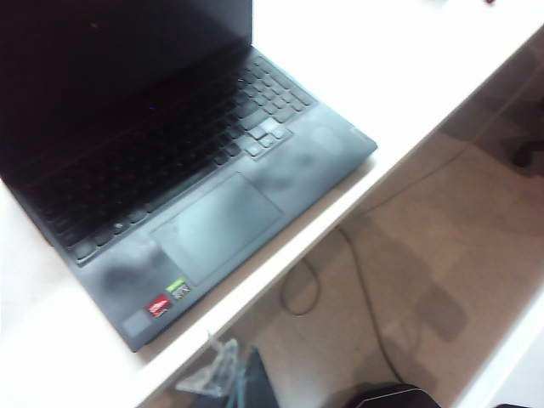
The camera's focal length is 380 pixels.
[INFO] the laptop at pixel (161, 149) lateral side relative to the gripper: Left
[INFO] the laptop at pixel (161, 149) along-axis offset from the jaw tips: 36 cm
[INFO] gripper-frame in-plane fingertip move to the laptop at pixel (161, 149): Left: 13 cm and down: 8 cm
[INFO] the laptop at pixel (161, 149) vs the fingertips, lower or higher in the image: Higher
